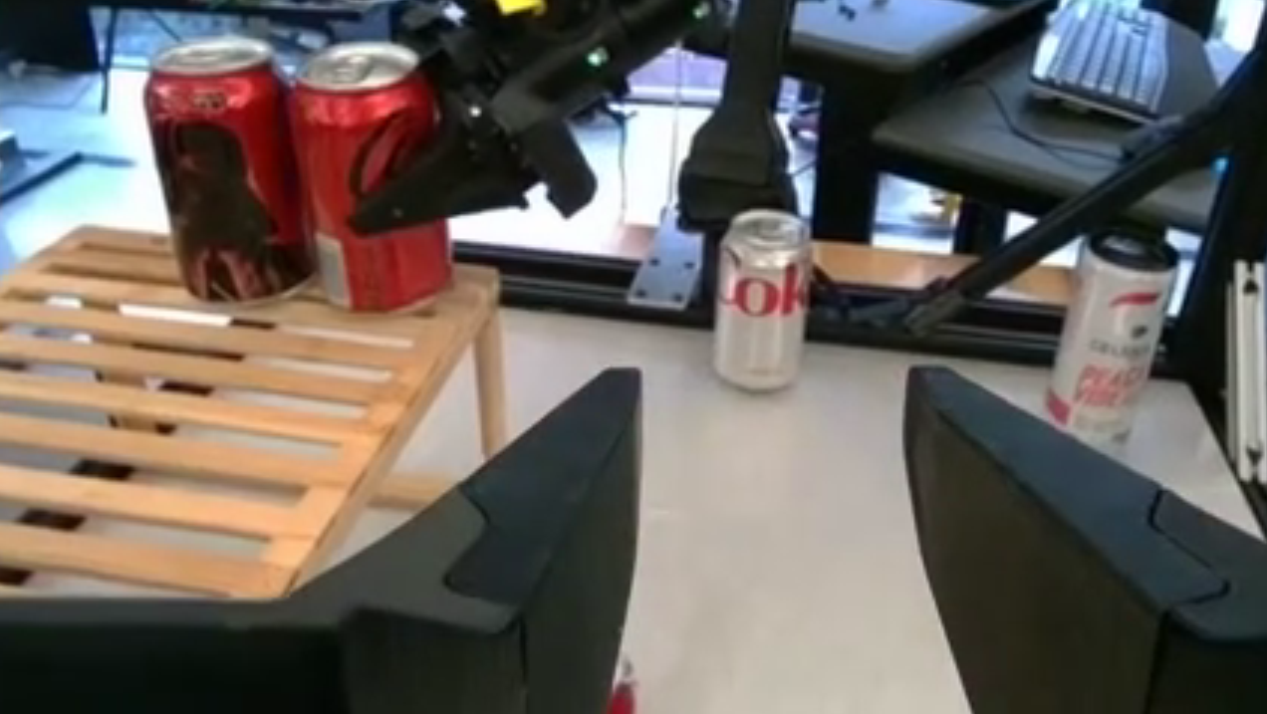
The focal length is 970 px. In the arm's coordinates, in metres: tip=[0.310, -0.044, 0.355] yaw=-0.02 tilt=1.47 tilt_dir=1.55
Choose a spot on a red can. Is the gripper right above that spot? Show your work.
Red can: at (228, 162)
Where the gripper would land: below the picture
Offset right in the picture ~ -0.212 m
Offset up in the picture ~ 0.318 m
Picture right, in the arm's axes = (cos(yaw), sin(yaw)) = (cos(-0.02), sin(-0.02)) = (1.000, -0.020)
Picture up, in the arm's axes = (-sin(yaw), cos(yaw)) = (0.020, 1.000)
Move = offset right * picture right + offset up * picture up = -0.212 * (1.000, -0.020) + 0.318 * (0.020, 1.000) = (-0.206, 0.322) m
Target = tip + move = (0.310, -0.044) + (-0.206, 0.322) = (0.104, 0.278) m
Distance to move = sqrt((-0.206)**2 + 0.322**2) = 0.382 m
Lined up (within 0.02 m)? 0.382 >= 0.02, so no
